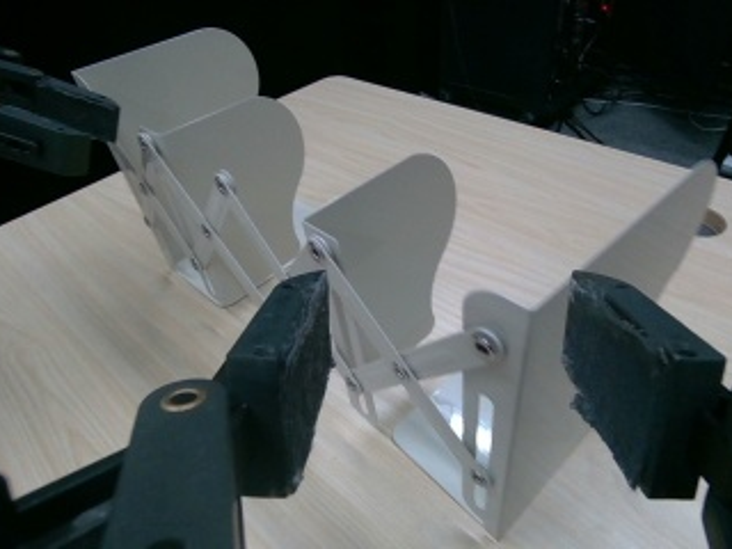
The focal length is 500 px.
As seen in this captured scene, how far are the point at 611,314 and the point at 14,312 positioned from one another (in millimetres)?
482

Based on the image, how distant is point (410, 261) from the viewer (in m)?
0.26

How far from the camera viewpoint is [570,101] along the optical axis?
1.87m

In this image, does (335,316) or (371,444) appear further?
(371,444)

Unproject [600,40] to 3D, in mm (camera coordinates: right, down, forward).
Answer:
(992, -993, 2017)

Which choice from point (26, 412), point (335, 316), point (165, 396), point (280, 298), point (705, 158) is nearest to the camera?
point (165, 396)

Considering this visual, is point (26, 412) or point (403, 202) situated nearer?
point (403, 202)

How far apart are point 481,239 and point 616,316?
1.170 ft

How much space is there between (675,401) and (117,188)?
1.988ft

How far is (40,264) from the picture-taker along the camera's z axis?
0.48 m

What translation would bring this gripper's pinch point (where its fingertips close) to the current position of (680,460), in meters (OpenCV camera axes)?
(0.028, 0.021, -0.043)

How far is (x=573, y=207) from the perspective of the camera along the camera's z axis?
0.45 meters

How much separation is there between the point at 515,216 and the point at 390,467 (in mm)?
263

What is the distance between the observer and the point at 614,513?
248 millimetres

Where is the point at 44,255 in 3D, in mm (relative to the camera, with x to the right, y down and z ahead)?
(-300, -18, 488)

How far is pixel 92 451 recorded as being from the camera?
1.051ft

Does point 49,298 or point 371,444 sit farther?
point 49,298

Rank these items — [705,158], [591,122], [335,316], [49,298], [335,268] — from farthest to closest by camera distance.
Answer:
[591,122], [705,158], [49,298], [335,316], [335,268]

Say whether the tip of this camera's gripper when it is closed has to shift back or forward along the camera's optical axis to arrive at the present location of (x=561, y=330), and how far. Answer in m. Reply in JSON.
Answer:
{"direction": "forward", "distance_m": 0.046}

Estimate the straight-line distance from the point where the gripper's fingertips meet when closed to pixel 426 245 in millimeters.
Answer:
154

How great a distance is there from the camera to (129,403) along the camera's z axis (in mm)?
344

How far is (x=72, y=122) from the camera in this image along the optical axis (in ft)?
0.94

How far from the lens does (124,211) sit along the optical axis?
0.53 m

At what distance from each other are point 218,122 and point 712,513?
12.00 inches

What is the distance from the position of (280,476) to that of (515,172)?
48.0 centimetres

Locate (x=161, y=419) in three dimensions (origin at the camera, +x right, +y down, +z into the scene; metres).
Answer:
(-0.025, 0.018, 0.063)

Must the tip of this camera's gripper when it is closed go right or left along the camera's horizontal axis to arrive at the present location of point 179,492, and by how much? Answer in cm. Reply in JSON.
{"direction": "left", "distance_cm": 3.6}
